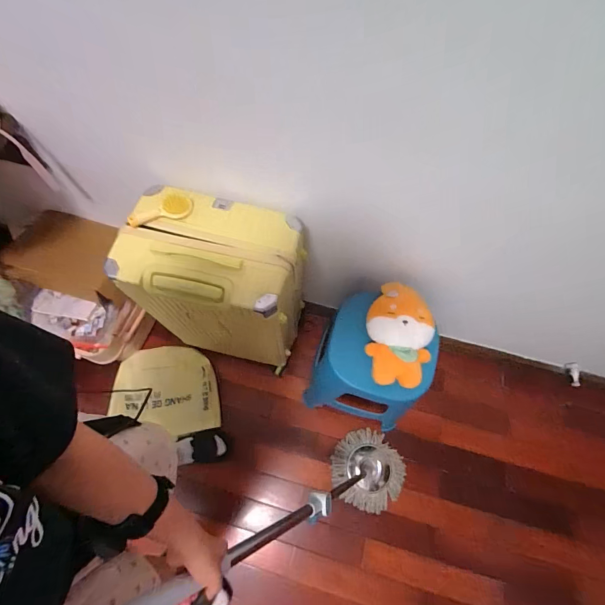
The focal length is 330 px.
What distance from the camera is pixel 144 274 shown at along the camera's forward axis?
2.500 ft

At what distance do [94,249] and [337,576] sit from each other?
140.6 cm

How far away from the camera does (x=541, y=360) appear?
51.29 inches

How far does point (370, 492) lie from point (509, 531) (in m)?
0.491

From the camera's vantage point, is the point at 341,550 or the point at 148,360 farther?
the point at 148,360

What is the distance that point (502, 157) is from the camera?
66.6 cm

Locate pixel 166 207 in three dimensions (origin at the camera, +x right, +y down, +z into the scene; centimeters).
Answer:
(-33.2, -23.2, 80.9)

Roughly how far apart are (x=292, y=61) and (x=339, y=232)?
57.7cm

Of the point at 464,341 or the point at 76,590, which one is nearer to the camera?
the point at 76,590

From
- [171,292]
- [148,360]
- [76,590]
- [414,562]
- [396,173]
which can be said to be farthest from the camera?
[148,360]

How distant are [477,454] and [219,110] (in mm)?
1381

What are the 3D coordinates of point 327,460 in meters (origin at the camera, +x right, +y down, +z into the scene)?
(0.092, 0.593, 1.242)

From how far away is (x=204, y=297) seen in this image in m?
0.756

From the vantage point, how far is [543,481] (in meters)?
1.226

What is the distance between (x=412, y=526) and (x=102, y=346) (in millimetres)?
1232

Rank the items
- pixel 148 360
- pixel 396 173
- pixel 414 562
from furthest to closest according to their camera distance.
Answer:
pixel 148 360, pixel 414 562, pixel 396 173

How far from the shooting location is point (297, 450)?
1274 millimetres

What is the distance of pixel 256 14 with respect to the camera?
30.7 centimetres

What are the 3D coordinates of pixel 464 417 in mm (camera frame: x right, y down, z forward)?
(637, 453, 1311)

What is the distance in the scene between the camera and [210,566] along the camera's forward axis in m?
0.470

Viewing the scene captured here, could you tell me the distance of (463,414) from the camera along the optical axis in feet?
4.314

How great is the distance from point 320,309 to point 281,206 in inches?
24.15

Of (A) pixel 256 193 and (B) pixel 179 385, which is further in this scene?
(B) pixel 179 385
